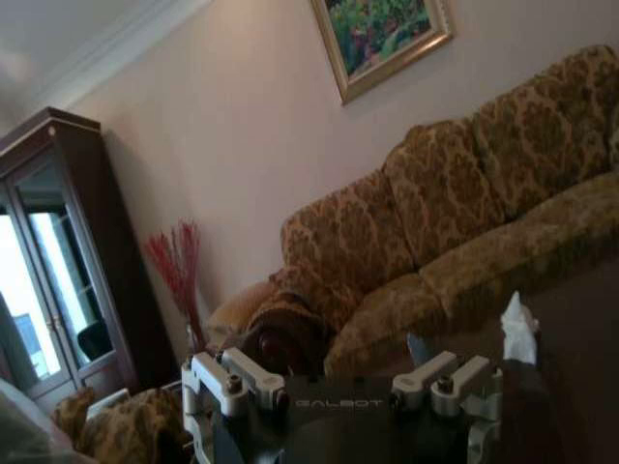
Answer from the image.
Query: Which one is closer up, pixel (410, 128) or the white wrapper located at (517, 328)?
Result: the white wrapper located at (517, 328)
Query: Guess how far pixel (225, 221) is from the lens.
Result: around 232.8 centimeters
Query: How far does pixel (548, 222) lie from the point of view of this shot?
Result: around 134.5 centimeters
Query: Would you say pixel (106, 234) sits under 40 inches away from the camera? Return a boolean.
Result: false
